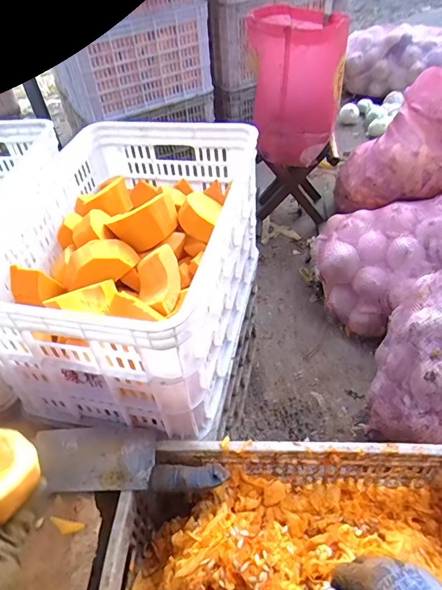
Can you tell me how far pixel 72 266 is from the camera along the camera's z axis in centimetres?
69.7

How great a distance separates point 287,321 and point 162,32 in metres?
1.097

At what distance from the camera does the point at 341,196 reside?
1.440m

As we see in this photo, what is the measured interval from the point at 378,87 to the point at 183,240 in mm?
2108

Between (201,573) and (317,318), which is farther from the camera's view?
(317,318)

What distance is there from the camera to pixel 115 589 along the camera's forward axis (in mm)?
528

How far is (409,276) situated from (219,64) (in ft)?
4.040

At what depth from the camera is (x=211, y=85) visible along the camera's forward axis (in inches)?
67.56

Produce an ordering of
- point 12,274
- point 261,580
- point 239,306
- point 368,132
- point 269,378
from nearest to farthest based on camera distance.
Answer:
point 261,580 → point 12,274 → point 239,306 → point 269,378 → point 368,132

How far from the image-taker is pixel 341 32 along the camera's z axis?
1.060m

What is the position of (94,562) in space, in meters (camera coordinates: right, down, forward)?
(-0.166, 0.351, 0.546)

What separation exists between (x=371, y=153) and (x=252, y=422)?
0.895 metres

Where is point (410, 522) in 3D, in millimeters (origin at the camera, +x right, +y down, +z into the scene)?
(290, 349, 649)

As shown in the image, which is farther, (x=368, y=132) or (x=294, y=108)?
(x=368, y=132)

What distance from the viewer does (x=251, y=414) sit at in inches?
39.04

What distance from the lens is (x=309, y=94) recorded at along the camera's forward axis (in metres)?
1.124

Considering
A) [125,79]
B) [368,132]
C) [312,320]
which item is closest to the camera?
[312,320]

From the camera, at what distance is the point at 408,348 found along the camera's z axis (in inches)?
32.00

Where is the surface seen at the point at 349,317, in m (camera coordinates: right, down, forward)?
(0.340, 0.059, 1.138)

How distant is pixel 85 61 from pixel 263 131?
0.667m

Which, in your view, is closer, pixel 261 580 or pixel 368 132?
pixel 261 580

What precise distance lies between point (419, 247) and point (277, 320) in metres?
0.401

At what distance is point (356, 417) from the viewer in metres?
0.959
